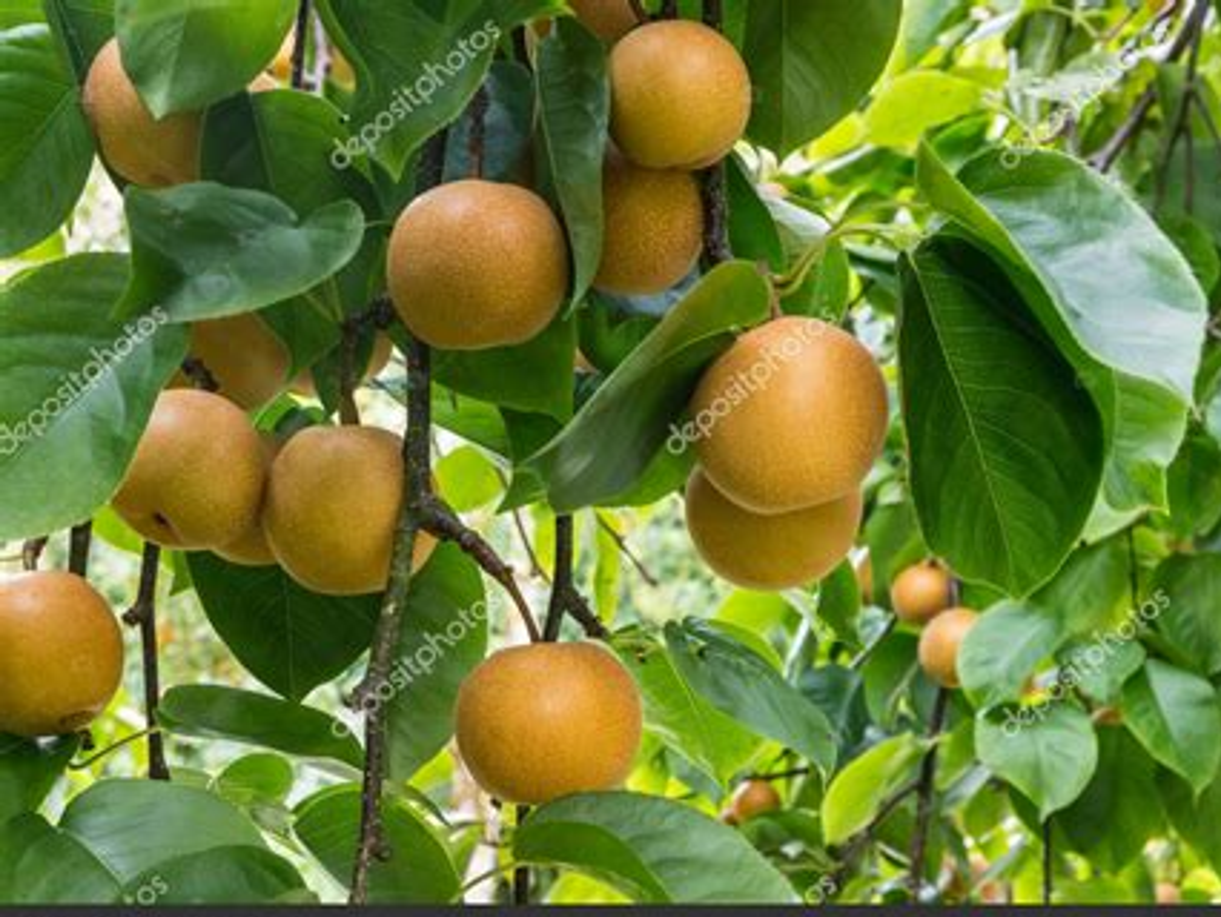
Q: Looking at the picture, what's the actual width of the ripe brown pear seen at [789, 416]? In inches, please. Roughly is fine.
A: 3
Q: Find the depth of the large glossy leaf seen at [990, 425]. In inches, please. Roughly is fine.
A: 42
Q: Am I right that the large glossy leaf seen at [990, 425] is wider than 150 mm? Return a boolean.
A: false
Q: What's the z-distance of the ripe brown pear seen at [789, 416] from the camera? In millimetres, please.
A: 1001
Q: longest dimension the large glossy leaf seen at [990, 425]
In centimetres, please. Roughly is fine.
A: 14
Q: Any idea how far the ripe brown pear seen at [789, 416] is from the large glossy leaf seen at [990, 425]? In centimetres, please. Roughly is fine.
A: 10
